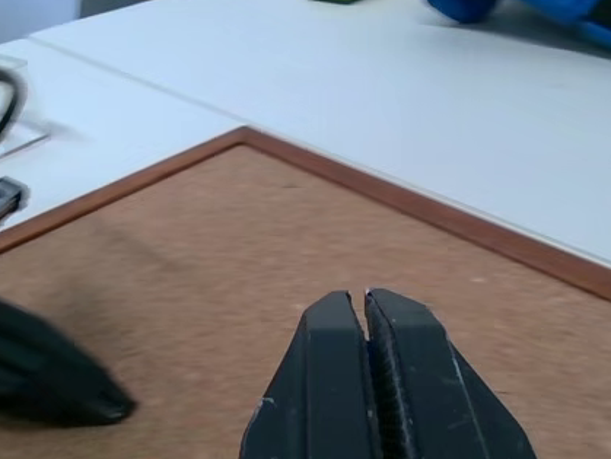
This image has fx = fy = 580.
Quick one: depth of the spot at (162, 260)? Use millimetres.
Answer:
Approximately 269 mm.
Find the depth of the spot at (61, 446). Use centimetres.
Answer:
It's 18.4 cm away.
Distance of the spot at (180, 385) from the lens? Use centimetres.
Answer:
The depth is 20.3 cm.
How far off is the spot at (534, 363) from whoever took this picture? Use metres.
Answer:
Approximately 0.198 m.
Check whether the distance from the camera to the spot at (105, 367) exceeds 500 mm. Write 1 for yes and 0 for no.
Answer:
0
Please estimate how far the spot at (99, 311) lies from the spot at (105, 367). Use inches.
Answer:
1.4 in or so.
